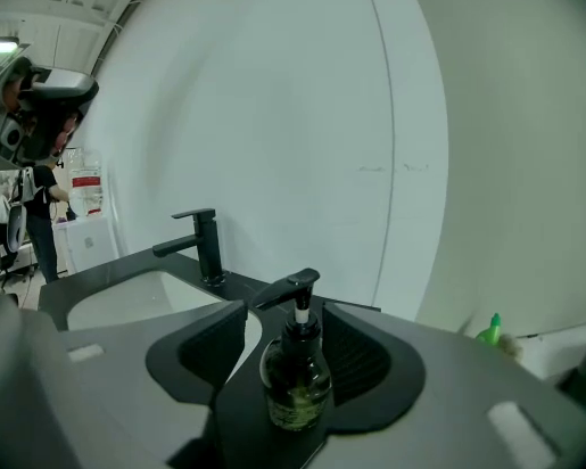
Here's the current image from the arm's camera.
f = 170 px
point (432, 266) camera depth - 0.26 m
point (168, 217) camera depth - 0.52 m
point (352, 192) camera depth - 0.29 m
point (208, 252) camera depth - 0.40 m
